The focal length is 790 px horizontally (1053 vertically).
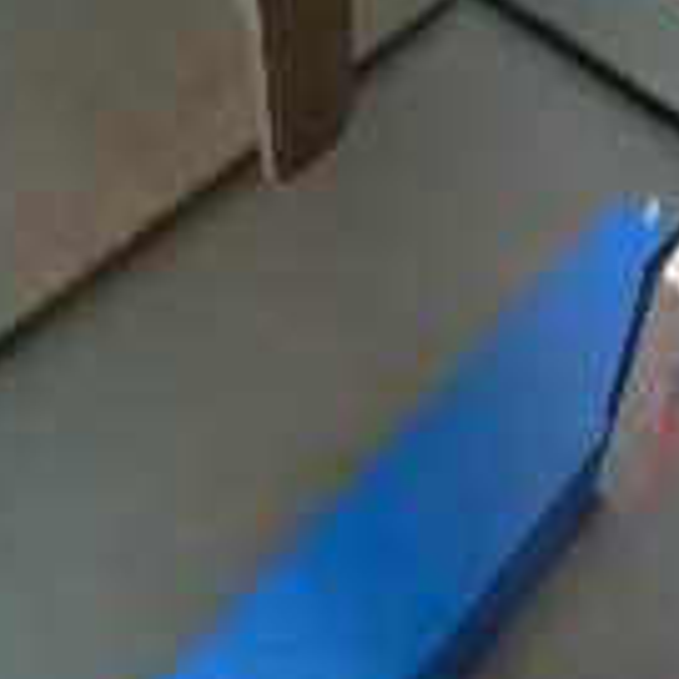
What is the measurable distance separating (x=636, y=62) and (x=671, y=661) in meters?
0.192

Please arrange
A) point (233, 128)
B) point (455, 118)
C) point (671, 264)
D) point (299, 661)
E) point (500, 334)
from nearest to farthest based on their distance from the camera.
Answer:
point (671, 264) → point (299, 661) → point (500, 334) → point (233, 128) → point (455, 118)

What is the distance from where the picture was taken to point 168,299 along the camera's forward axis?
27.1 centimetres

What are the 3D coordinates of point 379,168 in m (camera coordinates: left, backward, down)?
(-0.016, -0.303, -0.048)

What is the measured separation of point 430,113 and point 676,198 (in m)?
0.098

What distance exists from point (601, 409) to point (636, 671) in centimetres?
5.3

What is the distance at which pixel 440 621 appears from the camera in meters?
0.165

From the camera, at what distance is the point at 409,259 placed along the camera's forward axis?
277 millimetres

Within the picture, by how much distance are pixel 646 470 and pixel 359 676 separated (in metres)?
0.066

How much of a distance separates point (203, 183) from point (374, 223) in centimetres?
6.2

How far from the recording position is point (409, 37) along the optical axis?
0.347 m

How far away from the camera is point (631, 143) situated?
308mm

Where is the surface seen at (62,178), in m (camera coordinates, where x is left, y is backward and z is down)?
(0.088, -0.263, -0.038)

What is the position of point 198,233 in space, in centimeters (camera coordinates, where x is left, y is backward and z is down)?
(4.9, -28.6, -2.7)

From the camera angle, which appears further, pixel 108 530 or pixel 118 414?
pixel 118 414

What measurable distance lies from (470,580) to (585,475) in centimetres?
4.3

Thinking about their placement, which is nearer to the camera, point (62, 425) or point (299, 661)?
point (299, 661)

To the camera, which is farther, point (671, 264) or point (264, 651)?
point (264, 651)

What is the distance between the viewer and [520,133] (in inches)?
12.28

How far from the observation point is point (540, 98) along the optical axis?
32.4cm

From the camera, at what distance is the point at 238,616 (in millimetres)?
168

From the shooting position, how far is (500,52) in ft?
1.118

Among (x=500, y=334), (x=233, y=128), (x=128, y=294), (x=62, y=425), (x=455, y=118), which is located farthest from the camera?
(x=455, y=118)
